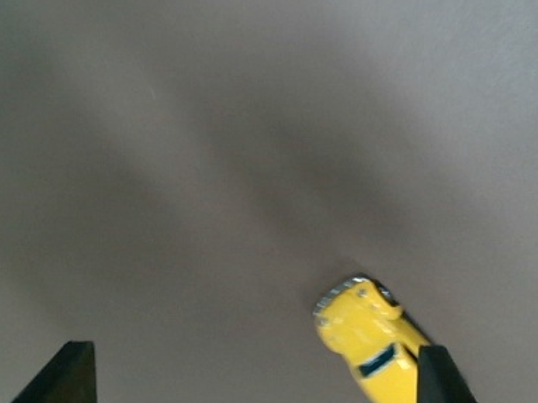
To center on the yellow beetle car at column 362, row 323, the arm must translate right.
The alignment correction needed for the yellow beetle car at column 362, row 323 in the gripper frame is 5.1 cm right and 5.2 cm down.
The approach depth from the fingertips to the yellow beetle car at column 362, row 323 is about 14.9 cm.
